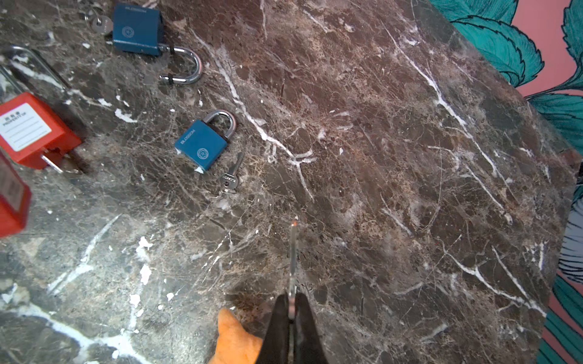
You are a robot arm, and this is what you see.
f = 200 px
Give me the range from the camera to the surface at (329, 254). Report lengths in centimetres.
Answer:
22.7 cm.
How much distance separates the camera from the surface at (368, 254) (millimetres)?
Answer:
238 mm.
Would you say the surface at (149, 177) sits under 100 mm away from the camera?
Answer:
No.
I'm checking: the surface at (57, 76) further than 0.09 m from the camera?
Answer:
Yes.
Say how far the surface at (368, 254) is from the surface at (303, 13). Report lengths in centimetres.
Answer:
30.7 cm.
